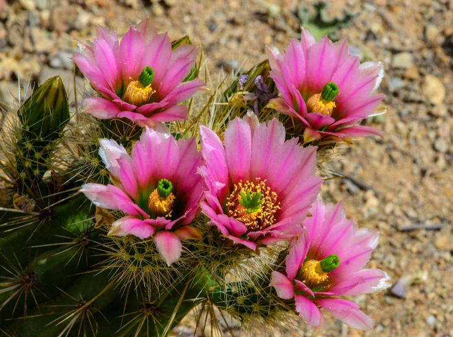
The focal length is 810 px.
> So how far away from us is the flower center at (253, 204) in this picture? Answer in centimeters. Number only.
42.7
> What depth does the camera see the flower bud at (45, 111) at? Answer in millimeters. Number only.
502
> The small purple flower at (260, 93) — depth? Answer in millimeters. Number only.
496
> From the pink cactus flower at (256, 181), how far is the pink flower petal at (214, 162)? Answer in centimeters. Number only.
3.4
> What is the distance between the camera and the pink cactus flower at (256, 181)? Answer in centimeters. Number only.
44.5
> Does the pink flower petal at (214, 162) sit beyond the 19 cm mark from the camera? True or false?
true
